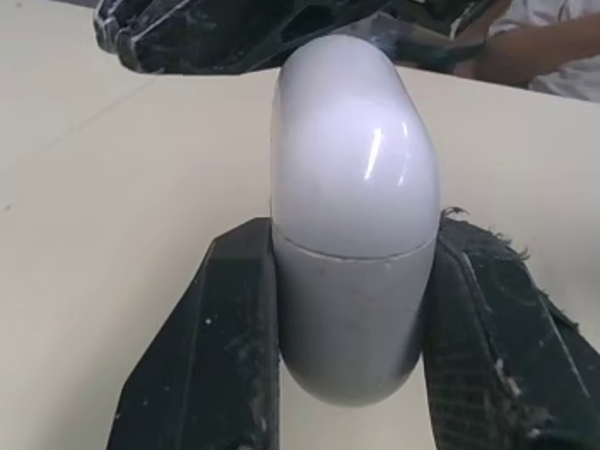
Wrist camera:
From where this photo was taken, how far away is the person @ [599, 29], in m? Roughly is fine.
0.94 metres or so.
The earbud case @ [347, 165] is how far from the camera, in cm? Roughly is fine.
About 8 centimetres.
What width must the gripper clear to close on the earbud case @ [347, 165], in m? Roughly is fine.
About 0.02 metres, judging by the image.
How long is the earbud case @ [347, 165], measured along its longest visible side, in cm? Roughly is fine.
Looks like 5 centimetres.
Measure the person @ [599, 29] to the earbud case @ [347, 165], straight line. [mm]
Straight line: 981 millimetres.
